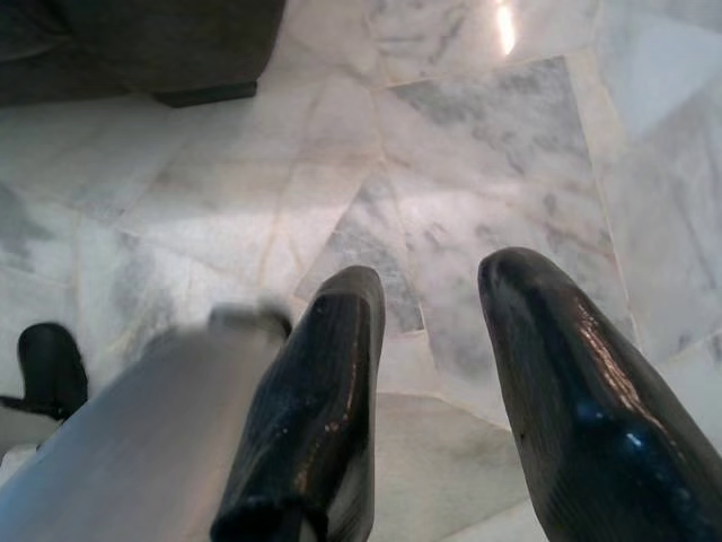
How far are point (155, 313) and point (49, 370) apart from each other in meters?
0.146

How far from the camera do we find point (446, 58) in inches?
27.27

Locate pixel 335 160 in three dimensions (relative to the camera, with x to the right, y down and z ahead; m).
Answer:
(-0.035, -0.148, 0.663)

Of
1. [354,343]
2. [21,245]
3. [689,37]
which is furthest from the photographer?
[689,37]

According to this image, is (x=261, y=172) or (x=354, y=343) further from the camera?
(x=261, y=172)

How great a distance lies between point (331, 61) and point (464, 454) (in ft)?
1.979

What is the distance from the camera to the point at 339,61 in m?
0.674

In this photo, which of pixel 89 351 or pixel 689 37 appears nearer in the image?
pixel 89 351

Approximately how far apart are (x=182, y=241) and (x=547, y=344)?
2.060 ft

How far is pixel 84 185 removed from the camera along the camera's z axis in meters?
0.620

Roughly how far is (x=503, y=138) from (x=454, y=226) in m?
0.158

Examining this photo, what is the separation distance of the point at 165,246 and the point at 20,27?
303 millimetres

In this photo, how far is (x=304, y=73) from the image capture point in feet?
2.187

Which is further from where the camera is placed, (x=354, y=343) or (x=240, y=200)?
(x=240, y=200)

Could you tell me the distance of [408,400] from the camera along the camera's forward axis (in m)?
0.648

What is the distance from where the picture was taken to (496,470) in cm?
65.6

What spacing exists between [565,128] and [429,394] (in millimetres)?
458

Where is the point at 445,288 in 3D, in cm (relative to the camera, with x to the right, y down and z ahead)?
(12.4, 3.7, 66.6)

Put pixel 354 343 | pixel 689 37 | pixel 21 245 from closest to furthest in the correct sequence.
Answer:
1. pixel 354 343
2. pixel 21 245
3. pixel 689 37

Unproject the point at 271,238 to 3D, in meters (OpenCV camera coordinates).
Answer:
(-0.125, -0.034, 0.644)

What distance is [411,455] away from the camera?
64.4 cm

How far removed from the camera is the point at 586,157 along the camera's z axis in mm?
707

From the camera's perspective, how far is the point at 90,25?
0.397 meters
